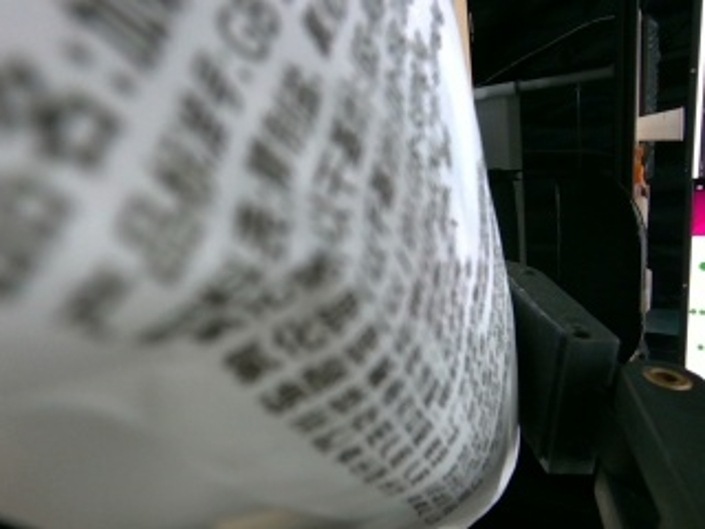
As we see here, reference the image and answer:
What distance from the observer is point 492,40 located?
175.6 cm

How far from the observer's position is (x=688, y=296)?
49.71 inches

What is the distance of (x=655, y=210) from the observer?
1.344 meters

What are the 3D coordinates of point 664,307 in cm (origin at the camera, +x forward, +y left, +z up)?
(133.8, -86.5, -11.9)

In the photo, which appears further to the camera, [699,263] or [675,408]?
[699,263]

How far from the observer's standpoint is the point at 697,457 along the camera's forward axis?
6.2 centimetres

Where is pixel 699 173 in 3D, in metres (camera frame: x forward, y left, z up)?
(1.224, -0.881, 0.232)

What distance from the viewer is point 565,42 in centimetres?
147.0

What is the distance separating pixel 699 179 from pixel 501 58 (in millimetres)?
813

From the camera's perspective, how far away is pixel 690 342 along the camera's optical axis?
1.261m

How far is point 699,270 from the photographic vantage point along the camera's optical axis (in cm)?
124.8

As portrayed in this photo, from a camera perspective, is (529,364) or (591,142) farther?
(591,142)

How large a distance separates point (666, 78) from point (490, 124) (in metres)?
0.506

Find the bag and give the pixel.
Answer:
(186,254)

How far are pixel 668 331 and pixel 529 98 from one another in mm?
797

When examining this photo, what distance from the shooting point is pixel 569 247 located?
3.596 feet

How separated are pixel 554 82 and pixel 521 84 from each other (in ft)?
0.341

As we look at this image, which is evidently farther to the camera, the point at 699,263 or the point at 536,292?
the point at 699,263
